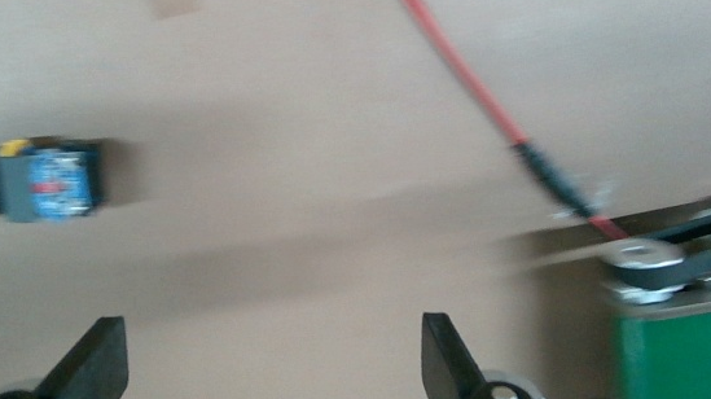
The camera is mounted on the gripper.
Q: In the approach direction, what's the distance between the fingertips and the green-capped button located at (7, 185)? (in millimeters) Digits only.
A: 72
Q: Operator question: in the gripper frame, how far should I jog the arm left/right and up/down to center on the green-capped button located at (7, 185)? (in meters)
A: left 0.131, then up 0.033
